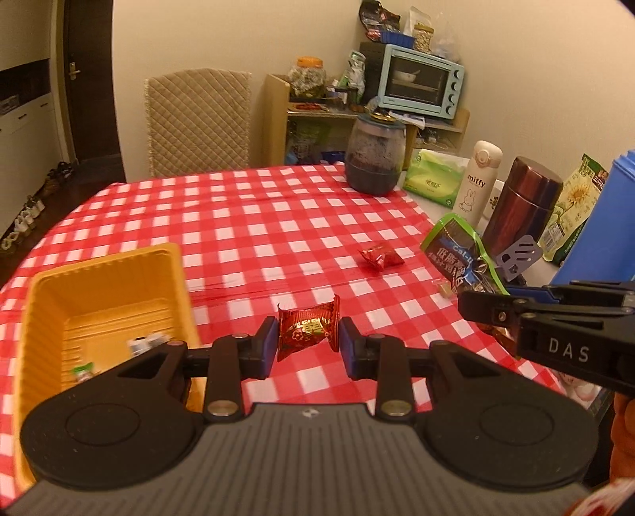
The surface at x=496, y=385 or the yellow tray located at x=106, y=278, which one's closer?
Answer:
The surface at x=496, y=385.
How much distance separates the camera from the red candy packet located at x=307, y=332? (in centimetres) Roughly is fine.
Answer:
14 centimetres.
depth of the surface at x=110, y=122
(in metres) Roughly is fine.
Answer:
2.27 metres.
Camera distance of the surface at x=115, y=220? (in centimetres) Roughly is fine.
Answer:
46 centimetres.
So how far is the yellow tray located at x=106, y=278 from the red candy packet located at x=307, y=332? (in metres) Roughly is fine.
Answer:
0.29 metres.
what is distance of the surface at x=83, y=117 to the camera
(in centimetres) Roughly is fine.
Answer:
212 centimetres.
